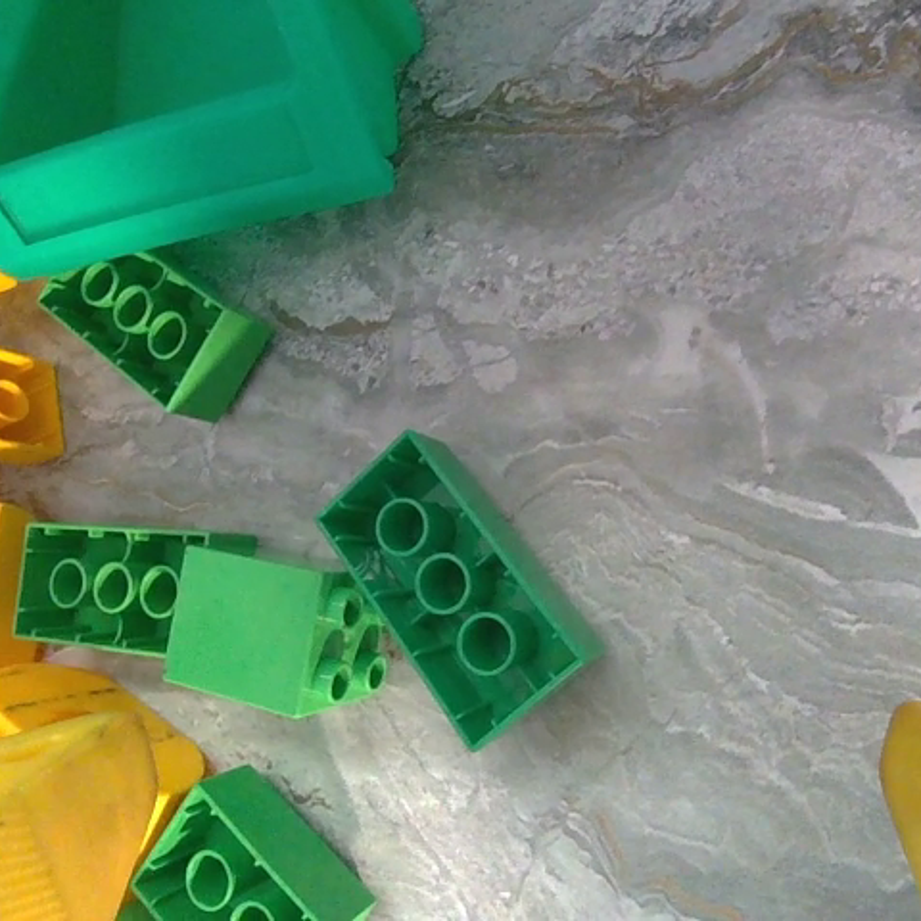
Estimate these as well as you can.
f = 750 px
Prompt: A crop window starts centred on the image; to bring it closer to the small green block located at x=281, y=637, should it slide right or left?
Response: Left

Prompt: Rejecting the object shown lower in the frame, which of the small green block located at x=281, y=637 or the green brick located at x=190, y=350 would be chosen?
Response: The green brick

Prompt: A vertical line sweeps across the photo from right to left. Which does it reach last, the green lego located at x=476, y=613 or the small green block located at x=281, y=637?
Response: The small green block

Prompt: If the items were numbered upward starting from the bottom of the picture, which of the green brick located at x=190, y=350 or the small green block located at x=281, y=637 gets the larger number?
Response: The green brick

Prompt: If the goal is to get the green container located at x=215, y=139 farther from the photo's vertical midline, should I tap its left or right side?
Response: Right

